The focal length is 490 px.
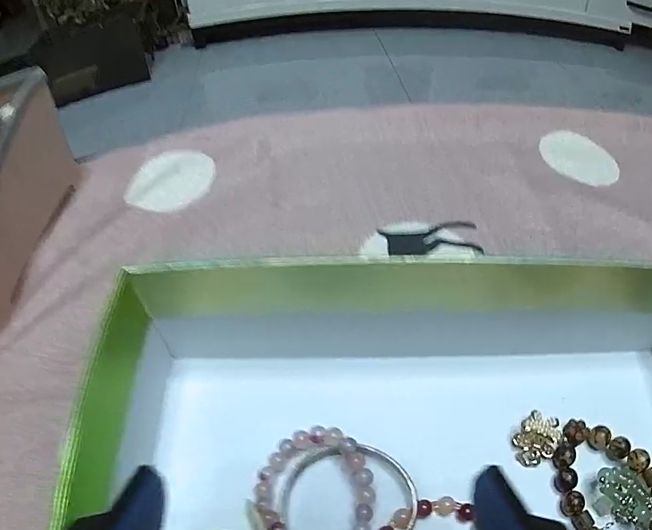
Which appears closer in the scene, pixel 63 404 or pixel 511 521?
pixel 511 521

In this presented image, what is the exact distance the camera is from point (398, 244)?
0.984ft

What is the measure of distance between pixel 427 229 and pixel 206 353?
0.513ft

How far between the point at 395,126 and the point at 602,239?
0.586ft

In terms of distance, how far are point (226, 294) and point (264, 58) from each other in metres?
1.470

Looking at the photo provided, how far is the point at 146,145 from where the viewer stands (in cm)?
38.5

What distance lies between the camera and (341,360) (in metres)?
0.241

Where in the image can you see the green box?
(93, 411)

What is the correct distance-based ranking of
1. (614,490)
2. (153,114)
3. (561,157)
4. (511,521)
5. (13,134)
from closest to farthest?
(511,521)
(614,490)
(13,134)
(561,157)
(153,114)

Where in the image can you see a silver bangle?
[414, 498]

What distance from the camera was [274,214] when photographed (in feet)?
1.051

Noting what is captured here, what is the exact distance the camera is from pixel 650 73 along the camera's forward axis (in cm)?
153.3

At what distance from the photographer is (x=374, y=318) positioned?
217mm

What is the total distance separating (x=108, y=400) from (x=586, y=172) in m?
0.363

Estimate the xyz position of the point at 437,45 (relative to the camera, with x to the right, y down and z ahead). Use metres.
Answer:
(0.376, -0.762, 1.537)

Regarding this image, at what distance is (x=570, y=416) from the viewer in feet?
0.704

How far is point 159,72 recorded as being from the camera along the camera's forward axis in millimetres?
1498

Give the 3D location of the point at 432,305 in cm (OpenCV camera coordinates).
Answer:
(4.6, 1.7, 20.8)

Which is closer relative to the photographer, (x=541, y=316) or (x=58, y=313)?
(x=541, y=316)
